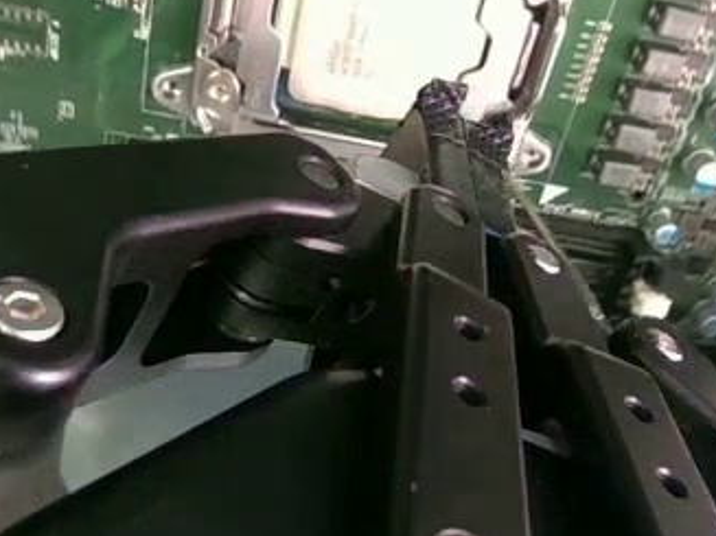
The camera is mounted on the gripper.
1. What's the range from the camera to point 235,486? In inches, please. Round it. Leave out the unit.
3
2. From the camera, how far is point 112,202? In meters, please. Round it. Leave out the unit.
0.09
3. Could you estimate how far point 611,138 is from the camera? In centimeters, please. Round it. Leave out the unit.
22
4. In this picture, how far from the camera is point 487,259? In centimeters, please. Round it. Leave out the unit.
12
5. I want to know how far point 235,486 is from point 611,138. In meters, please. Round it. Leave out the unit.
0.17
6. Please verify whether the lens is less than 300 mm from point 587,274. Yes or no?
Yes
